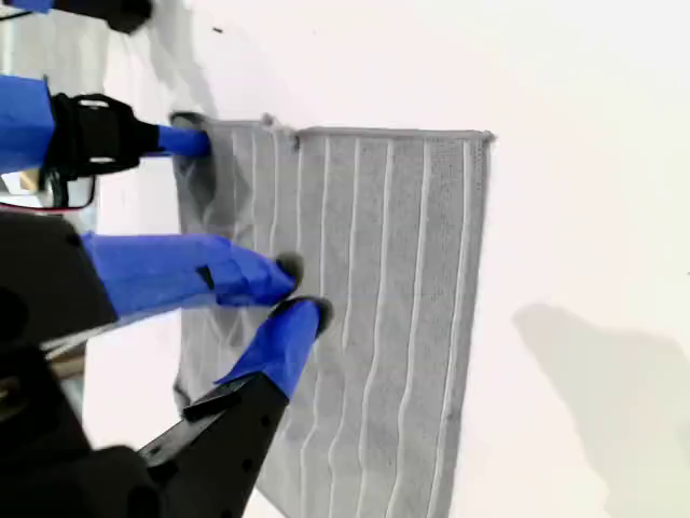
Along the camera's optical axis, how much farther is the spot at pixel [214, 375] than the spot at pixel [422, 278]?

212 mm

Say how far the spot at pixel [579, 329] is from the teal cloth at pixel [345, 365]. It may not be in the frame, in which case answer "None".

None

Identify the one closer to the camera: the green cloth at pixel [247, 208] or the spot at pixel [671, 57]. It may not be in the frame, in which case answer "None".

None

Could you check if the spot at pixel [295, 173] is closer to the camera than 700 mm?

Yes

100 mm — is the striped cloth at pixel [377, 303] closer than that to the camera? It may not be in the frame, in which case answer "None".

No

